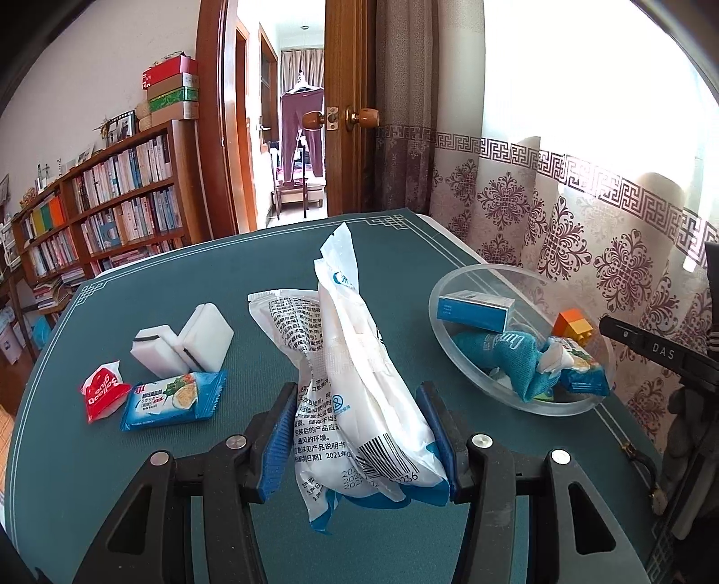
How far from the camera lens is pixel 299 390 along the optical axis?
4.40 inches

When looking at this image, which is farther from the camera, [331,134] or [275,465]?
[331,134]

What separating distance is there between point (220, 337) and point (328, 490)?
0.21 m

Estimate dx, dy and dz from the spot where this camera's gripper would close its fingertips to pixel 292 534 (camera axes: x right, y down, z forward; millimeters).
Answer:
(-45, 109, 6)

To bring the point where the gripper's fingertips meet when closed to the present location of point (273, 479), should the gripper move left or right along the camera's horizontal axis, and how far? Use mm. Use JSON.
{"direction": "left", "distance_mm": 27}

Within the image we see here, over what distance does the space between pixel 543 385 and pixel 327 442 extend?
16.8 cm

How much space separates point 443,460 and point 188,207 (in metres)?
1.32

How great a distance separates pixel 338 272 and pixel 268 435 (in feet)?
0.26

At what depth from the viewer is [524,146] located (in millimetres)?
450

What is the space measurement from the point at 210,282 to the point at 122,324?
15.4 cm

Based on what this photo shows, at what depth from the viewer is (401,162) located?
0.80 meters

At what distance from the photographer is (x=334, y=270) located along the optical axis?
0.429 ft

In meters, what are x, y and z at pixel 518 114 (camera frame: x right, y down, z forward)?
(0.338, -0.434, 0.406)

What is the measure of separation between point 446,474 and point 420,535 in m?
0.12

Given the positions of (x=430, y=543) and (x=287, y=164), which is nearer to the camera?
(x=430, y=543)

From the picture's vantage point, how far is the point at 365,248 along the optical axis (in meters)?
0.43

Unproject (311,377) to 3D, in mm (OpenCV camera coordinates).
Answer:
(-21, 25, 109)

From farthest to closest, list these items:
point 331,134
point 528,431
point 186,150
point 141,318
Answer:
point 186,150, point 331,134, point 141,318, point 528,431

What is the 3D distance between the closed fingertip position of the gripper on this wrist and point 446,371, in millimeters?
141

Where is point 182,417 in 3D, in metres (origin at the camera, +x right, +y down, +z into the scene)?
(-0.149, 0.084, 0.184)

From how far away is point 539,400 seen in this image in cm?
17.4

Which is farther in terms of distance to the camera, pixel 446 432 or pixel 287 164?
pixel 287 164

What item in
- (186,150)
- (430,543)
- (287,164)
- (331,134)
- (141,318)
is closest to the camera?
(430,543)

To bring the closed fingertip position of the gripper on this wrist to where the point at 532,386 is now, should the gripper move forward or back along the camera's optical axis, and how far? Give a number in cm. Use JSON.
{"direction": "forward", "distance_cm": 4.0}

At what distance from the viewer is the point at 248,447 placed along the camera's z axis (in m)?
0.07

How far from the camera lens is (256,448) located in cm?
7.2

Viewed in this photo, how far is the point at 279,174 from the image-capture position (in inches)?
105.88
